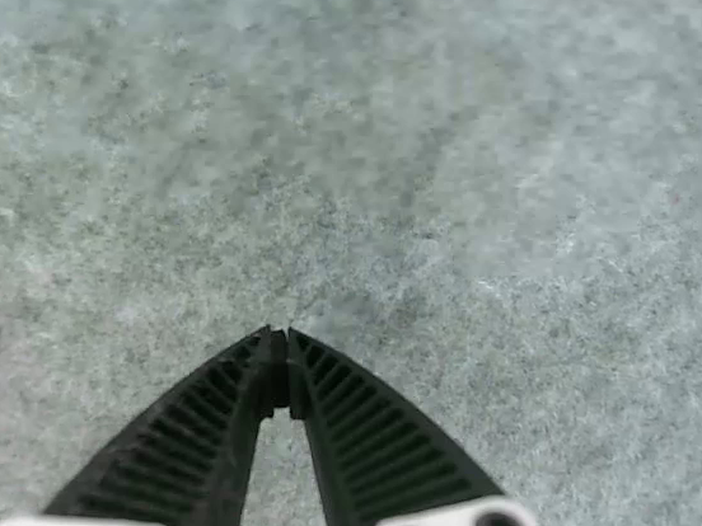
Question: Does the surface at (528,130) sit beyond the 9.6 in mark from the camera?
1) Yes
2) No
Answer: 2

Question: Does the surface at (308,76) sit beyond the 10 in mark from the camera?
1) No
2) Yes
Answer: 1

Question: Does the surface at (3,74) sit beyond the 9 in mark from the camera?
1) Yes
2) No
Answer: 2

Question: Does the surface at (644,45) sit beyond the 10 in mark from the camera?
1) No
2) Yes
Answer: 1

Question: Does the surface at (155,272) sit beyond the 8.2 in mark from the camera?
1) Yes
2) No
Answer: 2

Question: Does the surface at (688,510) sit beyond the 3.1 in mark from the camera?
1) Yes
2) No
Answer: 1

